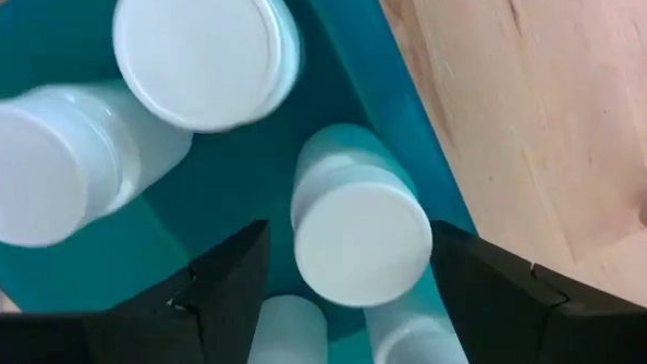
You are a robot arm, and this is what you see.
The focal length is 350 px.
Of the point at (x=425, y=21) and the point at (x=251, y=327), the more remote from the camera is the point at (x=425, y=21).
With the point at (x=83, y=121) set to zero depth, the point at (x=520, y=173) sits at 2.9 inches.
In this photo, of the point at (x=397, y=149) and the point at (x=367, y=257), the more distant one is the point at (x=397, y=149).
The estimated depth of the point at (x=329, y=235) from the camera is 3.4 inches.
